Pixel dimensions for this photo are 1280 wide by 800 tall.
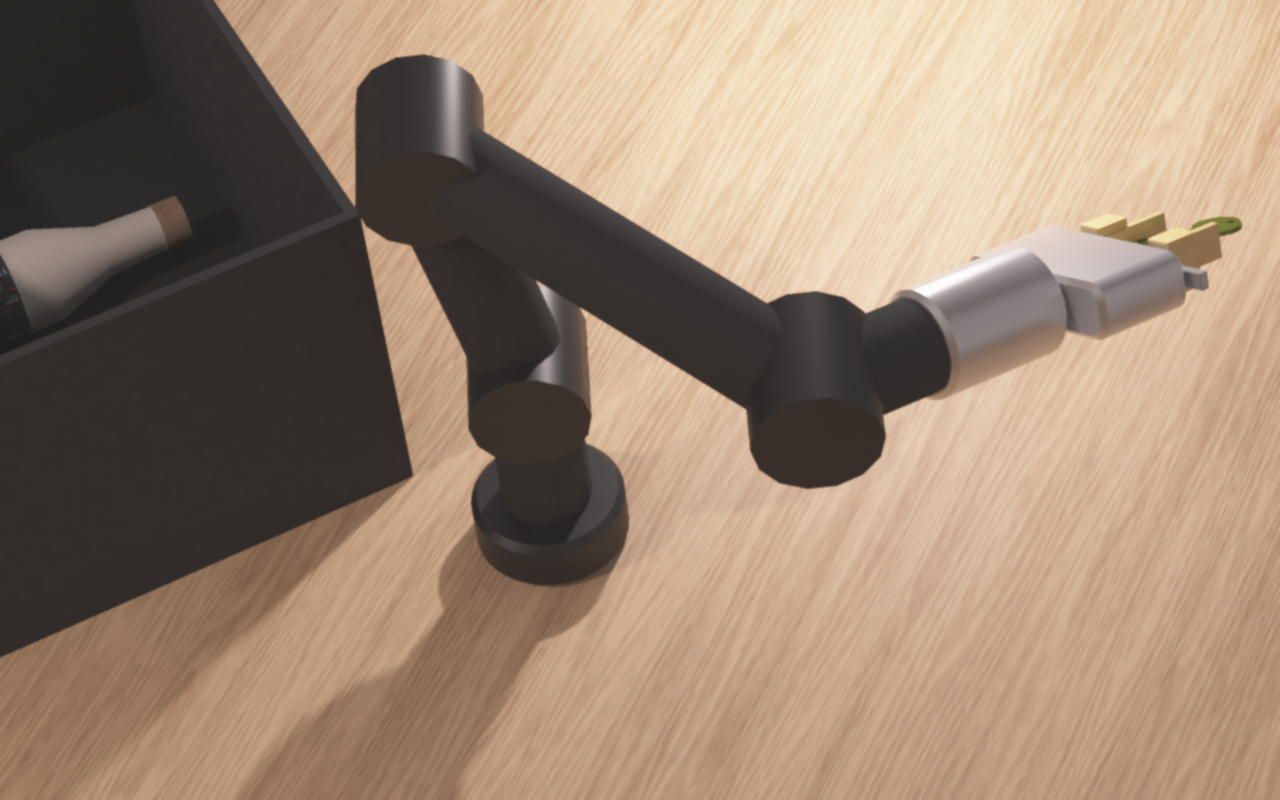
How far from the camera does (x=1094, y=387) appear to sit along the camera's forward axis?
2245mm

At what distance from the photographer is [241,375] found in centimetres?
212.2

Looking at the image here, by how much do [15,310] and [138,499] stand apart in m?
0.22

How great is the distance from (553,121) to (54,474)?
1.599ft

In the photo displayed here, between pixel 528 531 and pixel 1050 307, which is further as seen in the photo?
pixel 528 531

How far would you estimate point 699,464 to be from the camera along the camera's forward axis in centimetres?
223.2

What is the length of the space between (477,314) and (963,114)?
0.50 m

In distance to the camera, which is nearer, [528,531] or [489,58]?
[528,531]

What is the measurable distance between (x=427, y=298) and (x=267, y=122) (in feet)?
0.68

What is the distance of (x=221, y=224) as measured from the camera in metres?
2.40

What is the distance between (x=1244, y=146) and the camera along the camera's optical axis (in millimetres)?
2370

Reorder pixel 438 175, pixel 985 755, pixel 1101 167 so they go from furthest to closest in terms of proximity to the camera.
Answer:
pixel 1101 167, pixel 985 755, pixel 438 175

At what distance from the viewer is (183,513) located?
7.130 feet

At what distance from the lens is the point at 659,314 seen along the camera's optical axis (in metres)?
1.92

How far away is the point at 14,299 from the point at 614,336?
36.8 cm

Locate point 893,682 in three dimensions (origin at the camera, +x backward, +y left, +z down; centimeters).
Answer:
(-210.9, -14.2, 15.8)

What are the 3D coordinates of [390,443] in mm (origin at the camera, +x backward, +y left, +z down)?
(-2217, 147, 26)

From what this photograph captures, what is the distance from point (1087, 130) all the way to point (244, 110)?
54.3 centimetres

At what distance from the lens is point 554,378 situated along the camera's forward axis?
2064 mm

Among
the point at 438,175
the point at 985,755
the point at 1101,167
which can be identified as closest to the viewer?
the point at 438,175

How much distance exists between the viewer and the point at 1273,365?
2.24 meters

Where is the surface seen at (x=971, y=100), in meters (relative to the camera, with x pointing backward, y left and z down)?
(-2.421, -0.213, -0.192)

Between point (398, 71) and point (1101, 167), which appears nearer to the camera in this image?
point (398, 71)
